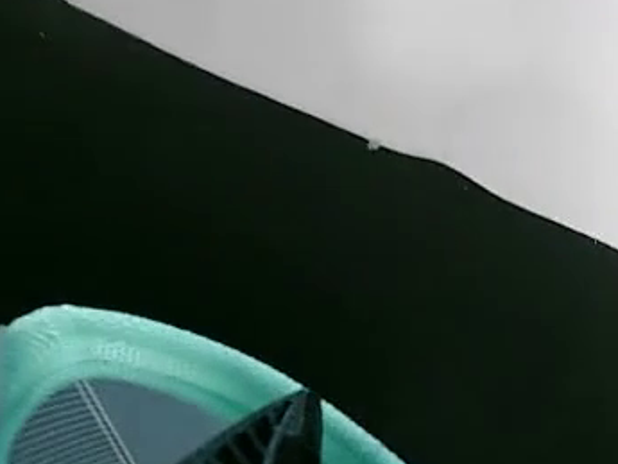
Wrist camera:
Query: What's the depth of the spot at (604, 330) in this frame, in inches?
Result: 15.4
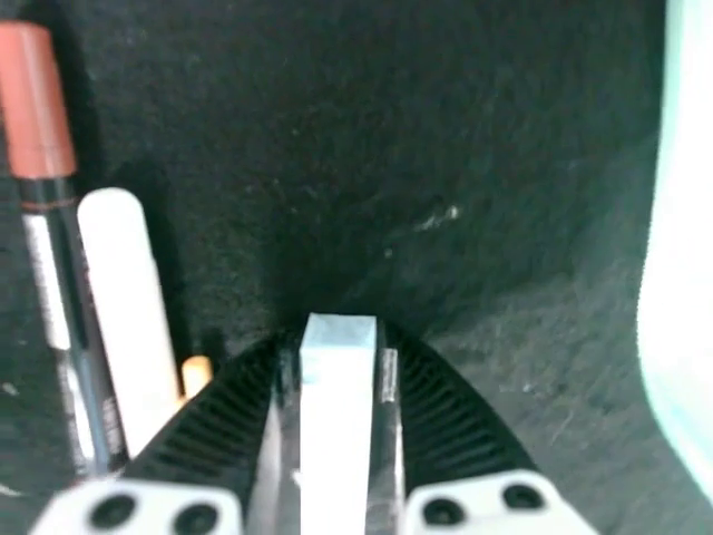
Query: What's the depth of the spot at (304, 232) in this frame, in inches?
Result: 4.8
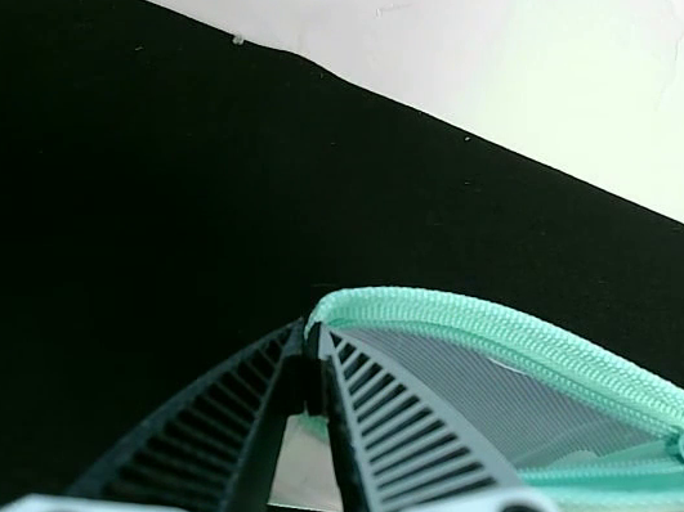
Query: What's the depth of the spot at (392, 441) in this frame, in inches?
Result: 3.8
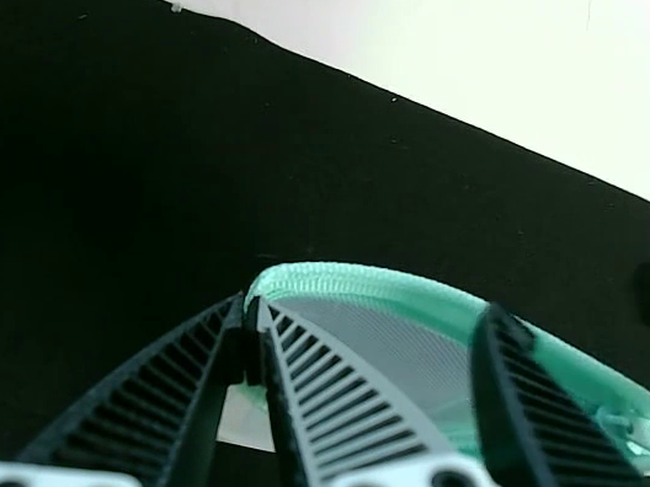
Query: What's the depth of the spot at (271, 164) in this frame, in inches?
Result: 9.7
